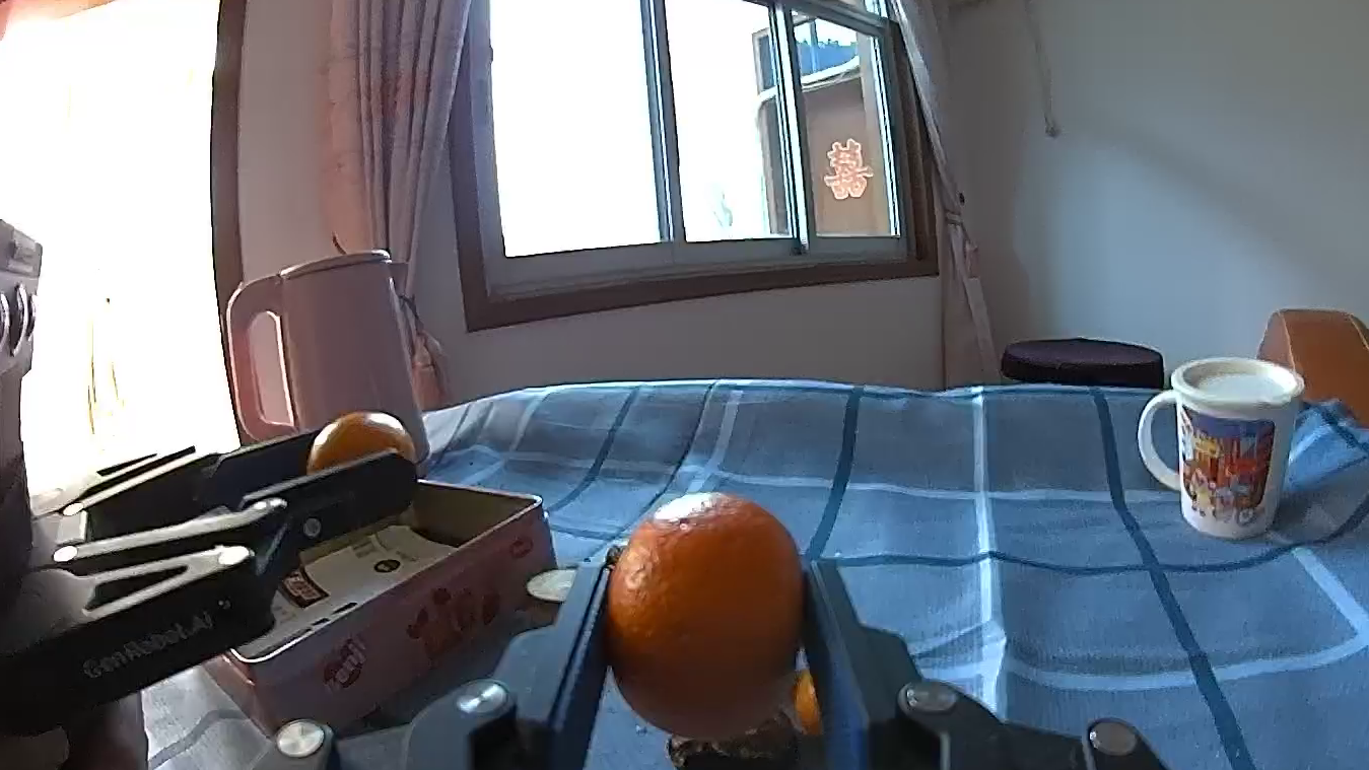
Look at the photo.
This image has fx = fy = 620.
Does moving the printed mug at [1236, 408] a short way to the left in the image take it farther from the larger orange at [706, 590]? Answer: no
If you extend the line from the printed mug at [1236, 408] through the pink electric kettle at [340, 321] beyond the pink electric kettle at [340, 321], does it keep heading right or left horizontally? Answer: left
Should a gripper that must stay clear of the dark stool at [1078, 362] avoid moving left from the pink electric kettle at [340, 321], as seen by the camera? Answer: no
If the arms must not cross, with one working from the image's left and the other from its right, which object goes to the right arm, the dark stool at [1078, 362] or the larger orange at [706, 590]? Answer: the dark stool
